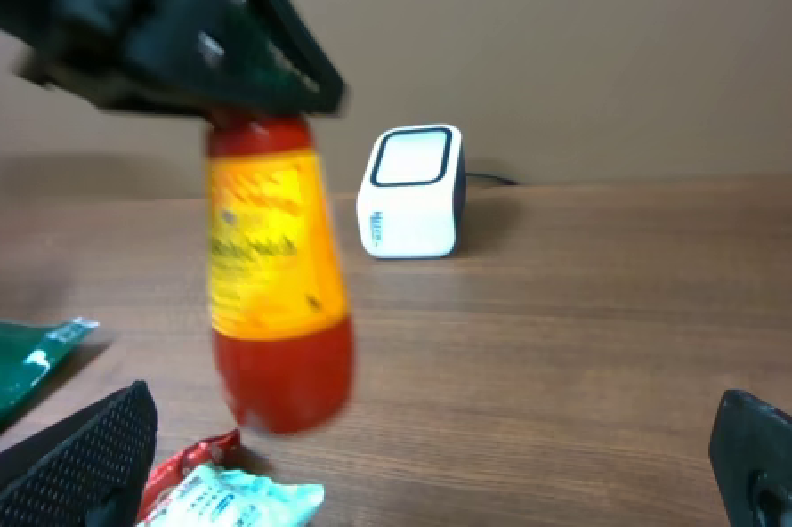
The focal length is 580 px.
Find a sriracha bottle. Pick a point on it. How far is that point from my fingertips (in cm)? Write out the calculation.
Where the fingertips would meet: pixel (432, 416), depth: about 9.5 cm
Sriracha bottle: pixel (280, 301), depth: about 20.5 cm
Ahead = object depth - fingertip depth = 20.5 - 9.5 = 11.0 cm
Right of the fingertips: about -5.4 cm
Down from the fingertips: about 0.0 cm
Straight-line distance = sqrt(ahead^2 + right^2 + down^2) = sqrt(11.0^2 + (-5.4)^2 + 0.0^2) = 12.3 cm
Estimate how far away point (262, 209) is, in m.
0.204
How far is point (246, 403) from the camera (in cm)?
21.2
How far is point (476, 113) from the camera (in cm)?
62.3
